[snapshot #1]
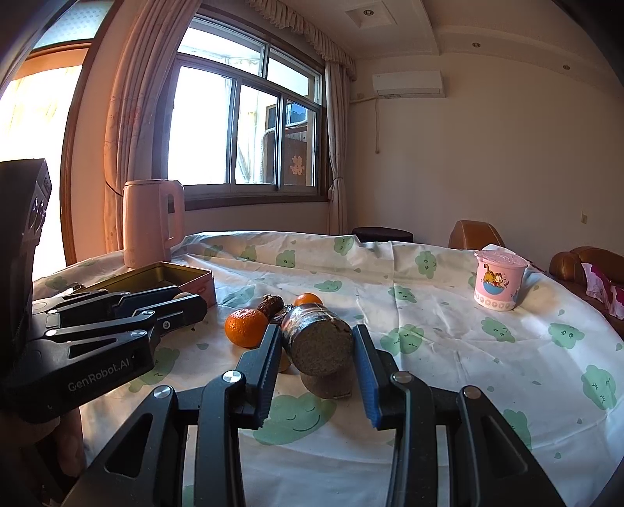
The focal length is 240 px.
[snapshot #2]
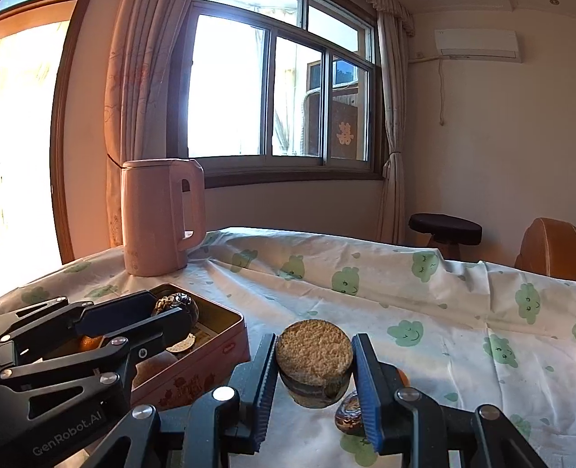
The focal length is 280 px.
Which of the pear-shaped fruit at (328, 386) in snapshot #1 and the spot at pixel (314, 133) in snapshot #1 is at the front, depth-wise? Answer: the pear-shaped fruit at (328, 386) in snapshot #1
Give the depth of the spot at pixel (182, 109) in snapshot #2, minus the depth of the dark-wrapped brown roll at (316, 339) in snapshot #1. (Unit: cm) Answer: 103.2 centimeters
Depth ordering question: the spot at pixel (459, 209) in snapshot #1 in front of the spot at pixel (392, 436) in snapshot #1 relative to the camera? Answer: no
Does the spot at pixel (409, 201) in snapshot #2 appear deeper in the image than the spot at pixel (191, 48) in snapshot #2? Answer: yes
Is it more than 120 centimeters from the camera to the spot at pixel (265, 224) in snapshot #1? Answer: yes
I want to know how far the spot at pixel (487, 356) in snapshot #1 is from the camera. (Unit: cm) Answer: 20.3 centimeters
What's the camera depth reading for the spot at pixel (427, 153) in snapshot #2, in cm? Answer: 223.7 centimeters
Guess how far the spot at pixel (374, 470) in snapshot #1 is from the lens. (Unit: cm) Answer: 10.5 centimeters
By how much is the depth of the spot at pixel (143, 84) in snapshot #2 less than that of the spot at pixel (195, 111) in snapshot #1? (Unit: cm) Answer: 29.9 centimeters
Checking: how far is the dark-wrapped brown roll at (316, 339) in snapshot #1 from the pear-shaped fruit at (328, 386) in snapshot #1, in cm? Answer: 7.6 centimeters
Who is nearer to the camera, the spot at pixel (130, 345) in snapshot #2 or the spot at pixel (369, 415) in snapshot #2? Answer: the spot at pixel (369, 415) in snapshot #2
